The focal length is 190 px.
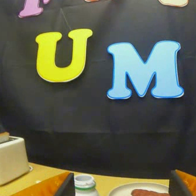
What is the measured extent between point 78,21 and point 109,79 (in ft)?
1.352

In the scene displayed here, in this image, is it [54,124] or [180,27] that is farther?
[54,124]

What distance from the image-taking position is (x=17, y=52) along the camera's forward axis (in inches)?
41.69

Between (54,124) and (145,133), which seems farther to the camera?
(54,124)

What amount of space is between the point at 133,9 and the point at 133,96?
52.0 cm

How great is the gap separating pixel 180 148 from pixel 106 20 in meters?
0.808

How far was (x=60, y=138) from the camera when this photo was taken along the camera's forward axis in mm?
947

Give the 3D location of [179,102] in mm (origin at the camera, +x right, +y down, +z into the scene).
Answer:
(357, 23, 792)

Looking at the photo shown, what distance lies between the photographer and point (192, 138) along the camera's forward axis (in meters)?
0.765

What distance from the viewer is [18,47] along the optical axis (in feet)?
3.486

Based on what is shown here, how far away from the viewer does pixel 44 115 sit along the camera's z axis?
38.62 inches

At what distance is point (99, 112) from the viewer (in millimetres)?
897

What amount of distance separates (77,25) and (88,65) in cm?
27.1

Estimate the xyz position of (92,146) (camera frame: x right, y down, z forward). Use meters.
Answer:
(-0.032, 0.267, 0.898)

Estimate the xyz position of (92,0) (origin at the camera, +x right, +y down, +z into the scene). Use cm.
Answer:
(-5.1, -62.4, 95.4)

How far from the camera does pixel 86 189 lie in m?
0.258

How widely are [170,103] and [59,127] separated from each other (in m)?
0.558

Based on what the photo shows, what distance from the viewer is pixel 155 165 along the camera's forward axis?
806mm

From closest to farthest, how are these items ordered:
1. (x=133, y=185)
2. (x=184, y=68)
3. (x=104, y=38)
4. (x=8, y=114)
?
(x=133, y=185), (x=184, y=68), (x=104, y=38), (x=8, y=114)

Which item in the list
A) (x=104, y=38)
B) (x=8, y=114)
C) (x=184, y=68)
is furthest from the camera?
(x=8, y=114)

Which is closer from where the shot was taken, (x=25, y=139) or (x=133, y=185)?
(x=133, y=185)

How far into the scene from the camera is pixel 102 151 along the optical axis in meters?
0.881

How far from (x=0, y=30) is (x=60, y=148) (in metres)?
0.961
